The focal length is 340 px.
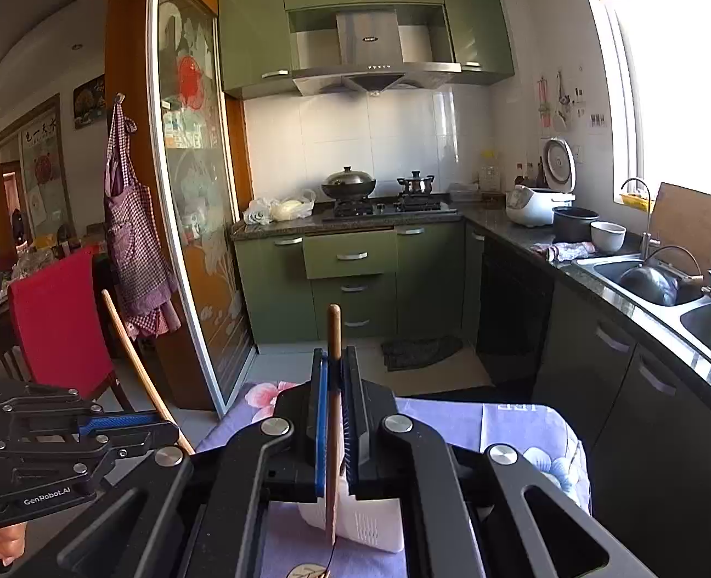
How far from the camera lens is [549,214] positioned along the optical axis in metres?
1.291

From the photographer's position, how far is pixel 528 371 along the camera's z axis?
3.793 ft

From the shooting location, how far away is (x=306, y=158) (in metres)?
2.143

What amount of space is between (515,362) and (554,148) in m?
1.019

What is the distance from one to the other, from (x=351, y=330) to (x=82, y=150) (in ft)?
8.789

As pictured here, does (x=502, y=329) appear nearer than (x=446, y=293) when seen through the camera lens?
Yes

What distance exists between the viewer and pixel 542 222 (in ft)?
4.331

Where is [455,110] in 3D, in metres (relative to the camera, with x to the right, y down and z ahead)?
(0.719, -1.232, 2.059)

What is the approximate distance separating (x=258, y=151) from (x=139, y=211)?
1.195 metres

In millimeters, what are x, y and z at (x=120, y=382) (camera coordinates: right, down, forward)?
(-1541, 644, 1791)

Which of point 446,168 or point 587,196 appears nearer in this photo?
point 587,196

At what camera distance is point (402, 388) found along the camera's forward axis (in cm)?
170.6

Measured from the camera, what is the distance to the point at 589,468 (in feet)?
2.256

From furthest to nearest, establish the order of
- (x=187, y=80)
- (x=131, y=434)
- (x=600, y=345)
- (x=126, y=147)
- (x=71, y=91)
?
(x=71, y=91) > (x=187, y=80) > (x=126, y=147) > (x=600, y=345) > (x=131, y=434)

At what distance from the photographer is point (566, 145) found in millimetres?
1218

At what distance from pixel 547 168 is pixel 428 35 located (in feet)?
4.173

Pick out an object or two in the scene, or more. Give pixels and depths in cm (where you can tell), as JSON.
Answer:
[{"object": "red chair", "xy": [57, 334], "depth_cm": 84.2}, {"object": "darker chopstick", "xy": [333, 433]}]

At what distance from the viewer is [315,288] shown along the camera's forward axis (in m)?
1.885
